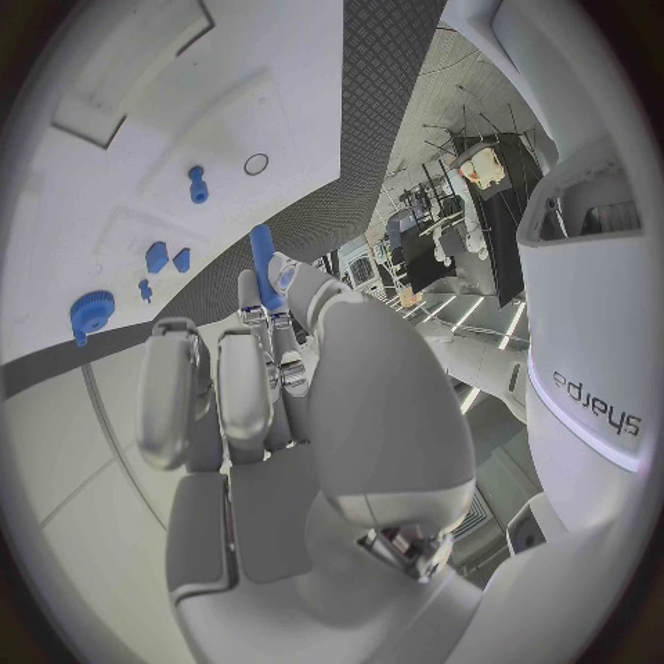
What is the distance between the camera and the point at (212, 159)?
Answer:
100 mm.
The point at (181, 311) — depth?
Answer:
342 mm.
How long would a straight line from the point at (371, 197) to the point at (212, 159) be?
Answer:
312 mm.
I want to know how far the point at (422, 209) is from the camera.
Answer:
1943 mm.
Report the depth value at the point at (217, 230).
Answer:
185 mm.
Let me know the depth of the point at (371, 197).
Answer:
331 mm.
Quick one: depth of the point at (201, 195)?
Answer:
102 mm.
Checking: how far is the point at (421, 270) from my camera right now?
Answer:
2605 mm.
